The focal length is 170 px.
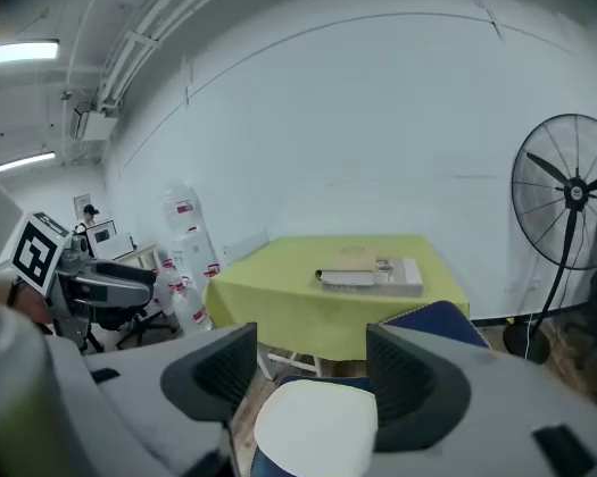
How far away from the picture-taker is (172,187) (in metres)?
1.477

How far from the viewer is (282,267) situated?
0.753 metres

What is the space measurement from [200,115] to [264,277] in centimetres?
171.8

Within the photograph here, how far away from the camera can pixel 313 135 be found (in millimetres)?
1031

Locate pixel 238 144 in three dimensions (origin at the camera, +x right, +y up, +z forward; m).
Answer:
(-0.492, 0.764, 1.278)

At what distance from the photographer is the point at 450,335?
22.9 centimetres

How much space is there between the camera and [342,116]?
92.3 cm

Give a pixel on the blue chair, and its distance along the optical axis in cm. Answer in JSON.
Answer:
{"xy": [433, 321], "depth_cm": 28.7}

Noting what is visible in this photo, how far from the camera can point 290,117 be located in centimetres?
105.1

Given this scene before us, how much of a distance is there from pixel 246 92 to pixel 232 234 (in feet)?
4.038

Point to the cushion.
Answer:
(315, 426)

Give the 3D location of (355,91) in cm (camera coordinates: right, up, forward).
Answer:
(33.6, 90.6, 84.2)

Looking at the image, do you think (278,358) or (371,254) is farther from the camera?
(278,358)

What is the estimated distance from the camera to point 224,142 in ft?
4.352

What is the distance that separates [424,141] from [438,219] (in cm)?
47.0

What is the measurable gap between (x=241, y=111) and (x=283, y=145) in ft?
1.673

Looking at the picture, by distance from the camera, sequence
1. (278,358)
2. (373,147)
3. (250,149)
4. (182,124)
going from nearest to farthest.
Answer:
(373,147) → (278,358) → (250,149) → (182,124)

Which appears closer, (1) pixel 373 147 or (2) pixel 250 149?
(1) pixel 373 147

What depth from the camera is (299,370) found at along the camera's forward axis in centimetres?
99.3
